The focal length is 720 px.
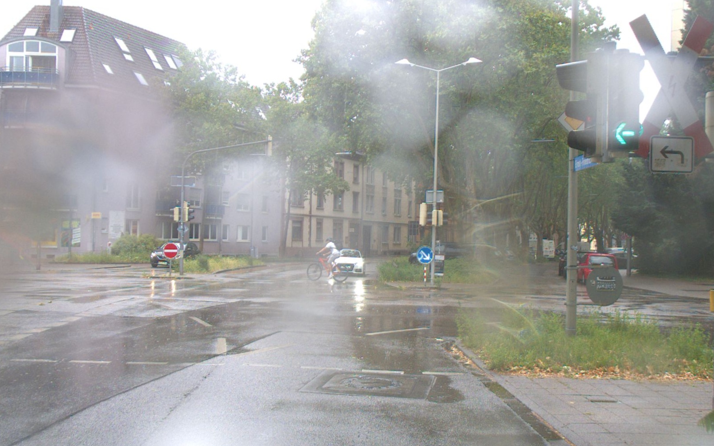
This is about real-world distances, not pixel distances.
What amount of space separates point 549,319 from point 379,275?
1624 cm

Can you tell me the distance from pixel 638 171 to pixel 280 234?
66.3 meters

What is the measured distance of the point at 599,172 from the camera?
6.83 meters

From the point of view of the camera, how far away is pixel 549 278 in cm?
694

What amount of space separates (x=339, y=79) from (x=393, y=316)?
1310 centimetres

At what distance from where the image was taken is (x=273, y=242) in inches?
2801

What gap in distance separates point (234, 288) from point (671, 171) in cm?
2431

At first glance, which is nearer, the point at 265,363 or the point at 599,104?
the point at 599,104

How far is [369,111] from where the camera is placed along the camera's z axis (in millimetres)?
33349

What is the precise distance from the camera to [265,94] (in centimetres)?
6489

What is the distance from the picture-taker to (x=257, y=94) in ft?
189

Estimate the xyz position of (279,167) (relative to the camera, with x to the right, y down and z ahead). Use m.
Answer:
(-6.78, -4.65, 62.72)

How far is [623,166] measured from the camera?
6.72 m

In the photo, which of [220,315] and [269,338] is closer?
[269,338]

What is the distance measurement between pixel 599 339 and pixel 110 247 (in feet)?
140

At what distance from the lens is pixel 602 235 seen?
672 cm

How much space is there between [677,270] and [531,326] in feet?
126

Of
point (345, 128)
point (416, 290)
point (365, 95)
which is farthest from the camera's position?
point (345, 128)

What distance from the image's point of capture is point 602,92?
21.9 feet

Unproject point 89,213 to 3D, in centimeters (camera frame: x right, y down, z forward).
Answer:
(-1938, -64, 5176)

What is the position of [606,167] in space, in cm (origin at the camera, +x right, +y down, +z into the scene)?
(232, -50, 676)

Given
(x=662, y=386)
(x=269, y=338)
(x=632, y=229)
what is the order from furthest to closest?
(x=269, y=338) → (x=662, y=386) → (x=632, y=229)

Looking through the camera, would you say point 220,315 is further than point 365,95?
No
